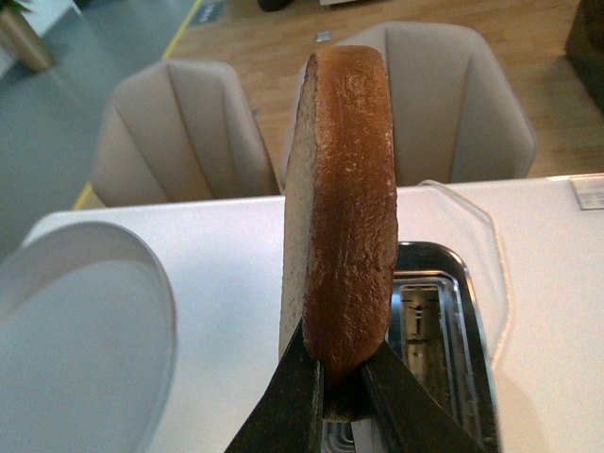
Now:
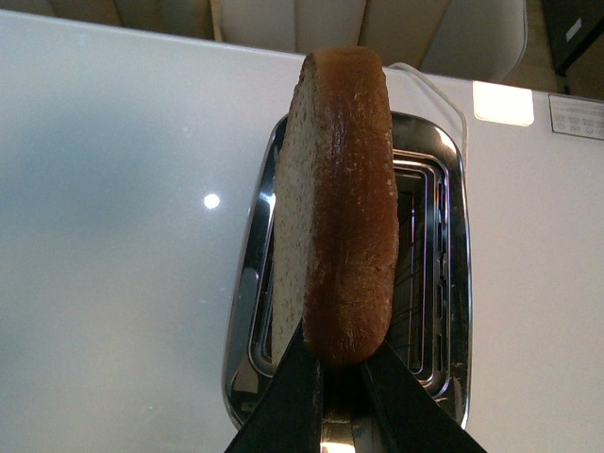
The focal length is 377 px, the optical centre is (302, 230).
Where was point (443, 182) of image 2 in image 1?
[453, 289]
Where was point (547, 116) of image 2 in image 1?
[572, 197]
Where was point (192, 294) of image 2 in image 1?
hidden
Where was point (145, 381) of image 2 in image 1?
out of view
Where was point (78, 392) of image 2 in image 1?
out of view
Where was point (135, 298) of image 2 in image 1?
[242, 412]
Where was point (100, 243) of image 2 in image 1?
[213, 369]
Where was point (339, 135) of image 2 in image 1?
moved
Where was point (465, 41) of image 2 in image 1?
[482, 149]
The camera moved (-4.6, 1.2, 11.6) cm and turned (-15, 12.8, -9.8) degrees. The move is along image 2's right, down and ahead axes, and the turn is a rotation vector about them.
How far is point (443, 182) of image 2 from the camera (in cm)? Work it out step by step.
In image 1: (453, 289)
Lens distortion: small
Corrected for the turn = (453, 289) rotated by (15, -12.8, 9.8) degrees = (358, 205)
Parallax in x = 358 − 443 = -85 px
Pixels from centre = 358 − 302 = 56 px
Depth = (focal length × move right − pixels from centre × move ahead) ÷ parallax = (377 × (-4.6) − 56 × 11.6) ÷ (-85) = (-1734.2 − 649.6) ÷ (-85) = -2383.8 ÷ (-85) = 28.0 cm
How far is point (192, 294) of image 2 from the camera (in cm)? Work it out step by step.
In image 1: hidden, so can't triangulate
Depth by eye ≈ 43.0 cm
